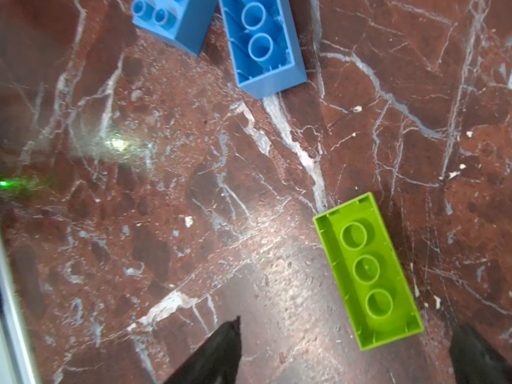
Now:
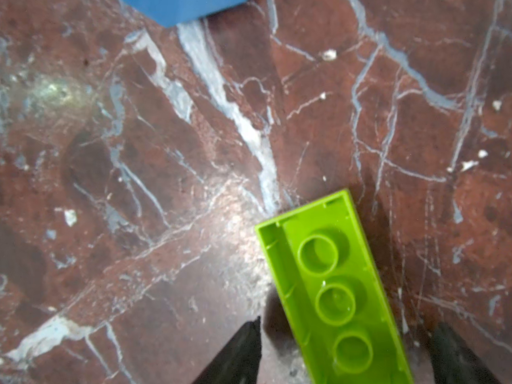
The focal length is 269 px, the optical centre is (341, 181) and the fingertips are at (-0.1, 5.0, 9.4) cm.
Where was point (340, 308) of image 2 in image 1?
[369, 273]
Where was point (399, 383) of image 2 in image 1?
[413, 327]
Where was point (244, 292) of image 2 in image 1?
[304, 268]
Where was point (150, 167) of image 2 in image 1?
[242, 185]
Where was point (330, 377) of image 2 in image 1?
[364, 323]
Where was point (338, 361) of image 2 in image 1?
[369, 310]
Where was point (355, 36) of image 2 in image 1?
[373, 96]
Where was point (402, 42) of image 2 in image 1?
[404, 98]
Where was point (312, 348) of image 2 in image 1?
[351, 302]
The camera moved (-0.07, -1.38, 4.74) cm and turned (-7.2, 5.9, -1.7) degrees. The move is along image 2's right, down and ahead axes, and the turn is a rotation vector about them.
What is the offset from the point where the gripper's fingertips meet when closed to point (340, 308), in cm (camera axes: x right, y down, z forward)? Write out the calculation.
In image 1: (369, 273)
Lens distortion: small
Corrected for the turn = (369, 273) rotated by (7.2, -5.9, 1.7) degrees = (339, 237)
Disparity in y = 237 - 308 = -71 px
Pixels from centre = 237 - 181 = 56 px
Depth = (focal length × move down - pixels from centre × move ahead) / disparity = (269 × (-1.38) - 56 × 4.74) / (-71) = (-371.22 - 265.44) / (-71) = -636.66 / (-71) = 9.0 cm
Right of the camera ≈ 0.0 cm
Down from the camera ≈ 4.0 cm
Offset = (right, down, depth) - fingertips = (0.0, 4.0, 9.0) - (-0.1, 5.0, 9.4) = (0.1, -1.0, -0.4) cm
Between the fingers? maybe
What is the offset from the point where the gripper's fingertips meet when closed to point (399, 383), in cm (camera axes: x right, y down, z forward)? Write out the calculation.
In image 1: (413, 327)
Lens distortion: small
Corrected for the turn = (413, 327) rotated by (7.2, -5.9, 1.7) degrees = (377, 285)
Disparity in y = 285 - 383 = -98 px
Pixels from centre = 285 - 181 = 104 px
Depth = (focal length × move down - pixels from centre × move ahead) / disparity = (269 × (-1.38) - 104 × 4.74) / (-98) = (-371.22 - 492.96) / (-98) = -864.18 / (-98) = 8.8 cm
Right of the camera ≈ 1.9 cm
Down from the camera ≈ 6.2 cm
Offset = (right, down, depth) - fingertips = (1.9, 6.2, 8.8) - (-0.1, 5.0, 9.4) = (2.0, 1.2, -0.6) cm
Between the fingers? maybe
